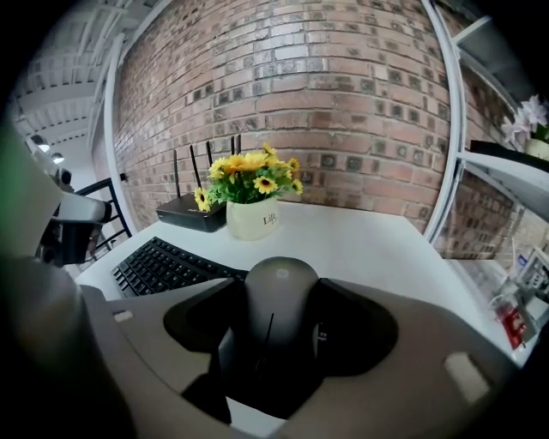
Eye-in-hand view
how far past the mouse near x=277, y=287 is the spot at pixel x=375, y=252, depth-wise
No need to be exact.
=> Depth difference is 14 cm.
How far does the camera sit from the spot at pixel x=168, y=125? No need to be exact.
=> 47 cm.
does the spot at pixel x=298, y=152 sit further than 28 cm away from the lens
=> Yes.
